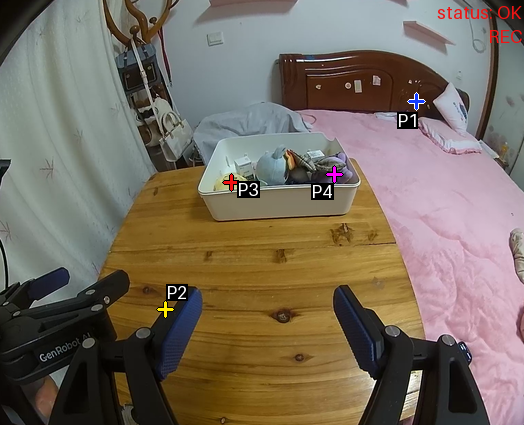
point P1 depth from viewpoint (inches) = 43.2
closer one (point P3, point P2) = point P2
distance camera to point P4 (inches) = 16.0
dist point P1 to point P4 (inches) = 56.6
